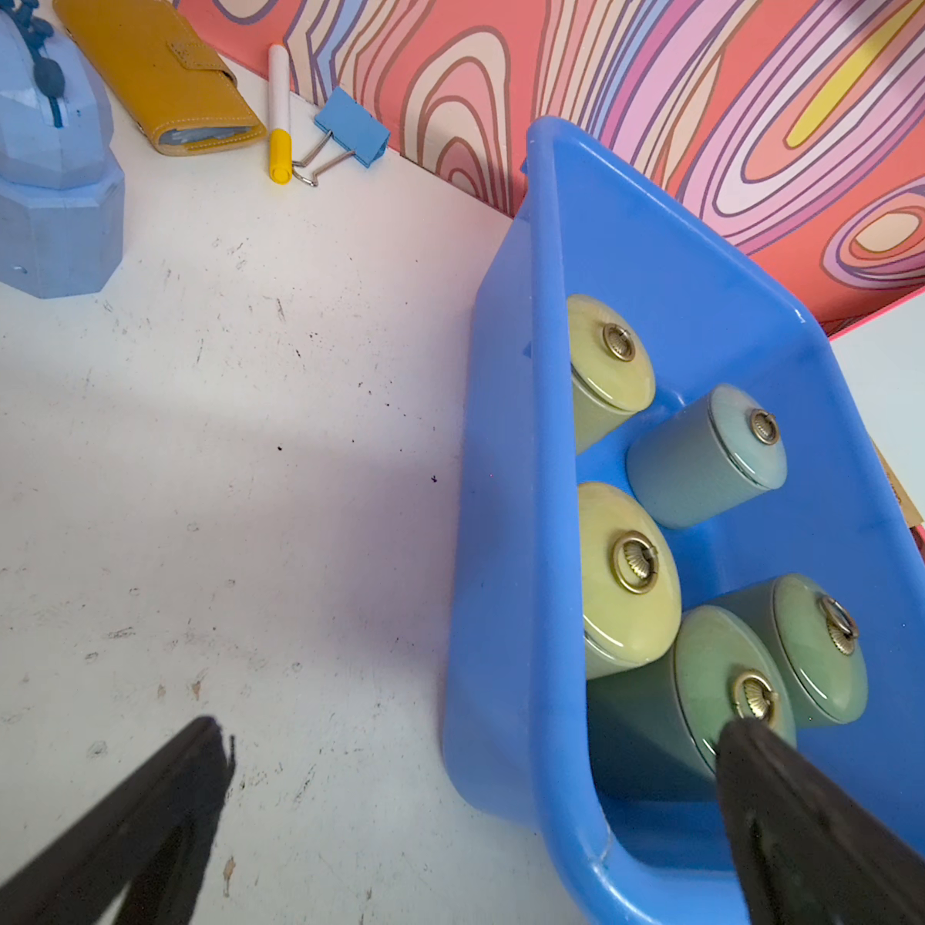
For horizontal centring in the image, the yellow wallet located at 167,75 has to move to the right.
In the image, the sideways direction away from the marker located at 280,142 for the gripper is right.
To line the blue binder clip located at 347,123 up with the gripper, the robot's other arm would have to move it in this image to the right.
